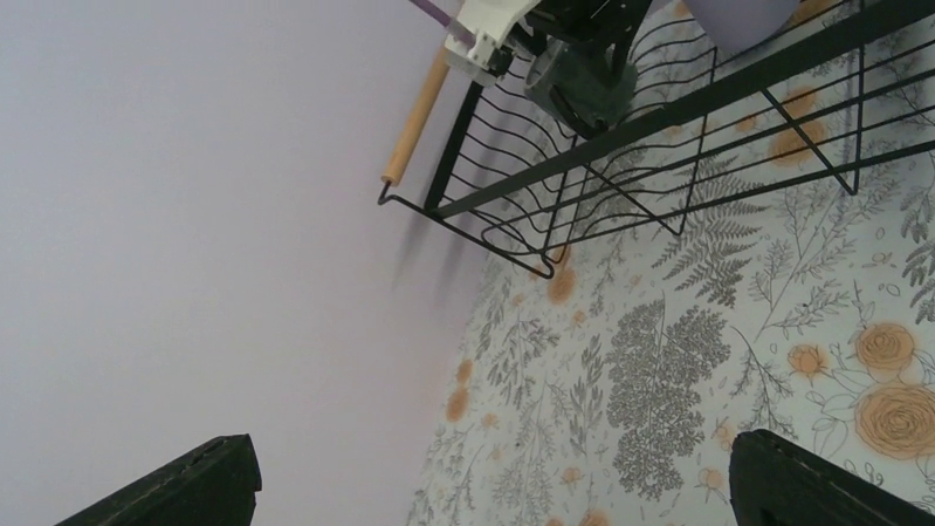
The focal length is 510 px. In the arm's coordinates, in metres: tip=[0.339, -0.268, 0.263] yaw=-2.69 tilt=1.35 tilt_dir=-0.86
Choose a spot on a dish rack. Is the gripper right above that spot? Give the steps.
Dish rack: at (694, 110)
Spot straight below the gripper: below the image
Gap right in the image ≈ 0.048 m
Gap up in the image ≈ 0.197 m
Image right, in the arm's axes = (cos(yaw), sin(yaw)) = (cos(-2.69), sin(-2.69)) = (-0.900, -0.436)
Image up, in the arm's axes = (-sin(yaw), cos(yaw)) = (0.436, -0.900)
Move = gap right * image right + gap up * image up = 0.048 * (-0.900, -0.436) + 0.197 * (0.436, -0.900) = (0.043, -0.198) m
Goal = tip + move = (0.339, -0.268) + (0.043, -0.198) = (0.382, -0.466) m
Distance to move = sqrt(0.043^2 + (-0.198)^2) = 0.203 m
Lined up (within 0.02 m)? 0.203 >= 0.02, so no
